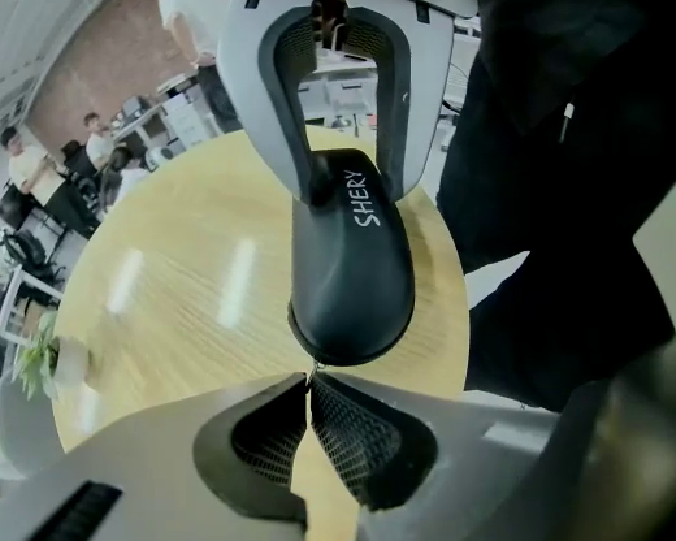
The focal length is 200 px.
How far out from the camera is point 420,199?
19.4 centimetres

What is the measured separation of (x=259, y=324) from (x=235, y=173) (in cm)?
22.1

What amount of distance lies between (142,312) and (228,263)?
118 millimetres

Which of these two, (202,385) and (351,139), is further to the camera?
(351,139)

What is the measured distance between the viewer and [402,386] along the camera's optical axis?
11.7 centimetres

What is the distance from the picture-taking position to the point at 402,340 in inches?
5.13

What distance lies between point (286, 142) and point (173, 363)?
0.192m

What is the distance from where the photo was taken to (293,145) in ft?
0.284

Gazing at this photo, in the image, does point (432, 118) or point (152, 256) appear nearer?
point (432, 118)

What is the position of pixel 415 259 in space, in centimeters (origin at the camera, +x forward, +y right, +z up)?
(16.0, 6.4, 0.9)

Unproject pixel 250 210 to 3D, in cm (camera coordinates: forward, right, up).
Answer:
(20.1, -9.7, 6.9)

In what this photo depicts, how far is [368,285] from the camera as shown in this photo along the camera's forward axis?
109 mm

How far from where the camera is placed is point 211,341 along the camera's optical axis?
136 mm

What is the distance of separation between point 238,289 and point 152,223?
8.38 inches

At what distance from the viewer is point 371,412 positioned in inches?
2.42

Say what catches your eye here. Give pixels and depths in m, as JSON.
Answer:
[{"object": "case", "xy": [352, 269], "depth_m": 0.110}]

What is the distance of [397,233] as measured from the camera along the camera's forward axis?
0.121 m

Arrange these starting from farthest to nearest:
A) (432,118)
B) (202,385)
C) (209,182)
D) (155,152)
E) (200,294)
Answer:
1. (155,152)
2. (209,182)
3. (200,294)
4. (202,385)
5. (432,118)
